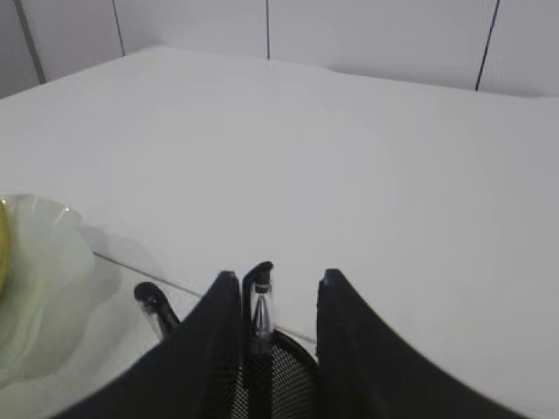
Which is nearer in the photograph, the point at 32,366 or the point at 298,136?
the point at 32,366

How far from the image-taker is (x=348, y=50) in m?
0.79

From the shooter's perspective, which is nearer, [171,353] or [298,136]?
[171,353]

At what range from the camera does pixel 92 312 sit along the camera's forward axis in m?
0.33

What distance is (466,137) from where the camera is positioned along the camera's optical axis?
55.9cm

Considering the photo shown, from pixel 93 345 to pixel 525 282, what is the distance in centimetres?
32.7

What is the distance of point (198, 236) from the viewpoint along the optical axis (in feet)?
1.32

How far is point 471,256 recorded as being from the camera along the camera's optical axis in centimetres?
36.7

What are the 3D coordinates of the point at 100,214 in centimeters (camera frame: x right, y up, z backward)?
(-18.3, -2.2, -43.8)

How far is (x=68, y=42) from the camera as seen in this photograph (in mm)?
1234

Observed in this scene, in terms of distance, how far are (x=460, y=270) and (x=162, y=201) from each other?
295mm

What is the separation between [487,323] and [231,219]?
0.776 feet

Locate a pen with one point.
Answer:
[259,305]

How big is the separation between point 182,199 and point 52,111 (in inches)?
14.32

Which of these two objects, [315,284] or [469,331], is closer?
[469,331]

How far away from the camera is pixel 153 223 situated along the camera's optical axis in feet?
1.38

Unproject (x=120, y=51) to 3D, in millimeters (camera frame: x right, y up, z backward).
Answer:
(-427, 376, -1143)

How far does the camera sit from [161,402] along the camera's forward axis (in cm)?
6.3
